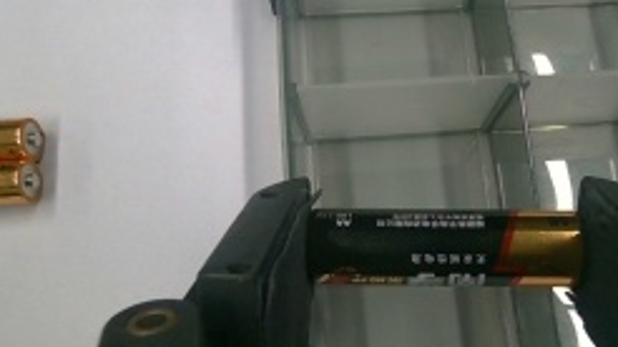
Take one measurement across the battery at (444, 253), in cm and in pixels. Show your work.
Actual size ≈ 1.1 cm
Edges: (444, 209), (444, 280)
Size in the image = 280 − 209 = 71 px
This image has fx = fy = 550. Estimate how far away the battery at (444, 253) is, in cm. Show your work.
Depth = focal length × actual size / size in the image = 550 × 1.1 / 71 = 8.5 cm
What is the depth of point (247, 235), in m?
0.076
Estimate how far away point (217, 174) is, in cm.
18.4
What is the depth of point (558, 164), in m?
0.190
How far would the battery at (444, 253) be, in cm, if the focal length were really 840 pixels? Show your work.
Depth = focal length × actual size / size in the image = 840 × 1.1 / 71 = 13.0 cm
